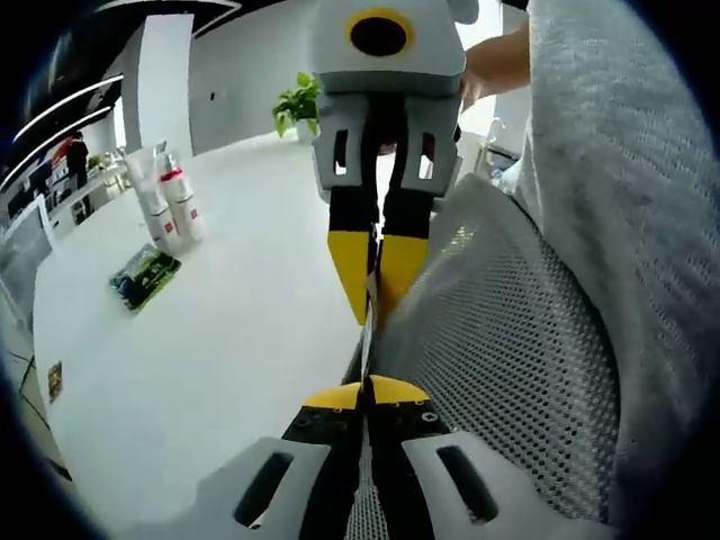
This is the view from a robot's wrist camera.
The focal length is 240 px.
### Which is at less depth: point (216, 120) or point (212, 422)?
point (212, 422)

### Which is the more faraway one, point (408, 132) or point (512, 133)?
point (512, 133)

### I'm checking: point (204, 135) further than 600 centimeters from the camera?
No.

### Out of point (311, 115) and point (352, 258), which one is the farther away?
point (311, 115)

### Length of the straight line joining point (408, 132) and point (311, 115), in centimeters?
109.7

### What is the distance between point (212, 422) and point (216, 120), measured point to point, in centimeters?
356.0

